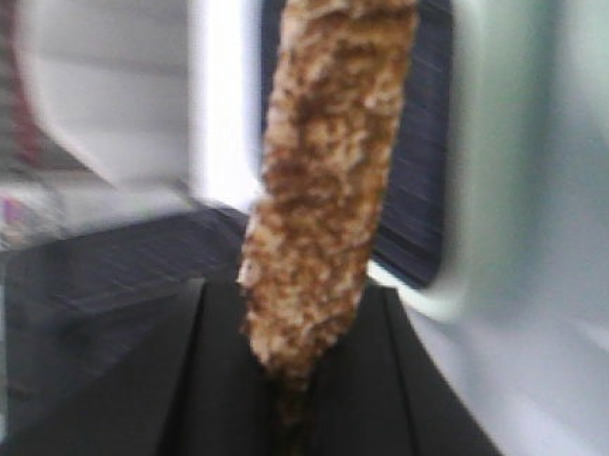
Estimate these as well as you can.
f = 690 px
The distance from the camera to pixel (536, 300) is 0.34 meters.
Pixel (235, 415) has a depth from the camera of 0.09 meters.
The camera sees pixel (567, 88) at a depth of 0.30 meters.
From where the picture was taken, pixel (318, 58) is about 0.08 meters away.
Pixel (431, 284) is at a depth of 0.32 meters.
